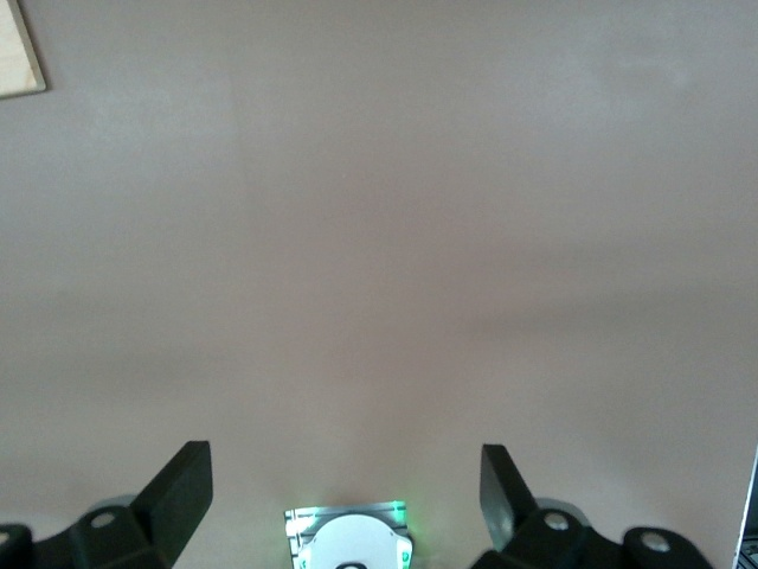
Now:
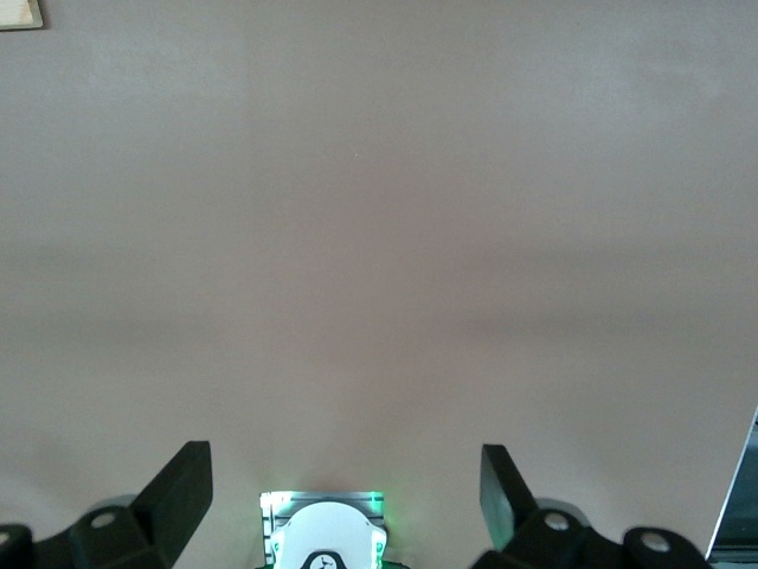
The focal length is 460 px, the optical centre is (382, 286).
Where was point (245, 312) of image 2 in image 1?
[253, 335]
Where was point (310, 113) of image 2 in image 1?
[297, 141]
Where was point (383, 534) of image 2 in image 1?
[408, 543]
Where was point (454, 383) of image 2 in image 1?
[462, 386]
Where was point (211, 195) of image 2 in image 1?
[211, 227]
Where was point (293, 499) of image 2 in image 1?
[317, 515]
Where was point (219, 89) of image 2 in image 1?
[210, 128]
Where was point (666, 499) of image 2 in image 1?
[690, 486]
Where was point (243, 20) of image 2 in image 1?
[226, 63]
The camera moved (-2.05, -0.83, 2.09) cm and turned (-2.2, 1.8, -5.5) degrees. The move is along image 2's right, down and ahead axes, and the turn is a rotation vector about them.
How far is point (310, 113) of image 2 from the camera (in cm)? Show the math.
Match in image 1: (297, 141)
Lens distortion: small
Without the rotation = (297, 141) rotated by (2.2, -1.8, 5.5) degrees = (296, 112)
Parallax in x = 296 - 310 = -14 px
Pixels from centre = 296 - 382 = -86 px
Depth = (focal length * move right - pixels from centre * move ahead) / parallax = (460 * (-2.05) - (-86) * 2.09) / (-14) = (-943 - (-179.74)) / (-14) = -763.26 / (-14) = 54.5 cm
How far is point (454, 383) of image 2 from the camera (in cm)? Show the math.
Match in image 1: (462, 386)
Lens distortion: small
Without the rotation = (462, 386) rotated by (2.2, -1.8, 5.5) degrees = (438, 374)
Parallax in x = 438 - 454 = -16 px
Pixels from centre = 438 - 382 = 56 px
Depth = (focal length * move right - pixels from centre * move ahead) / parallax = (460 * (-2.05) - 56 * 2.09) / (-16) = (-943 - 117.04) / (-16) = -1060.04 / (-16) = 66.3 cm
